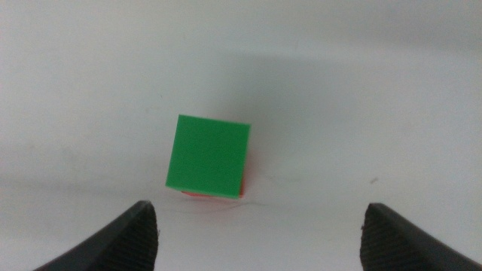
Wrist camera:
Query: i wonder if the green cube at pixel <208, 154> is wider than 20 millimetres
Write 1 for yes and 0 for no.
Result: 1
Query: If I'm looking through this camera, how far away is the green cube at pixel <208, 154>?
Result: about 240 millimetres
